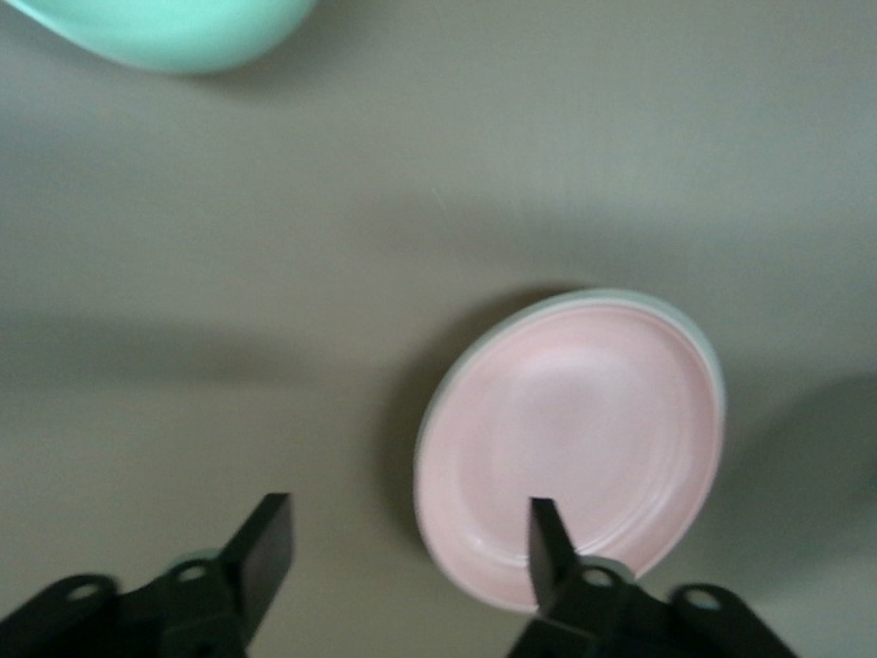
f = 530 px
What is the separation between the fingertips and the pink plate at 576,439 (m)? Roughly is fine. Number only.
0.18

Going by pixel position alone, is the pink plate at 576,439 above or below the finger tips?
above

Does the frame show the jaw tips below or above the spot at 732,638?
above

